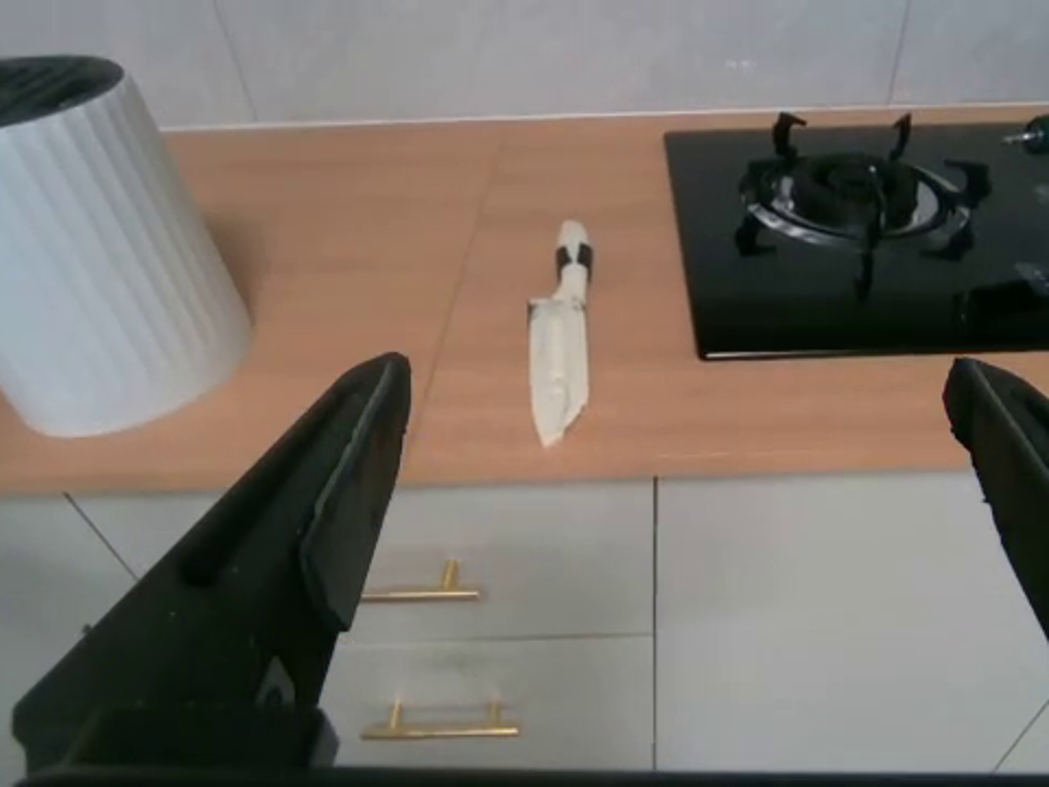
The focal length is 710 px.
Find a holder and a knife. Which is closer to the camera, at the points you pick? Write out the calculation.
Holder: at (77, 250), depth ≈ 39.6 cm
Knife: at (562, 359), depth ≈ 49.4 cm
Depths: 39.6 < 49.4
Closer: holder
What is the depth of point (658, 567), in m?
0.56
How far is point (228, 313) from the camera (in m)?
0.51
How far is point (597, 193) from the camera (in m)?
0.70
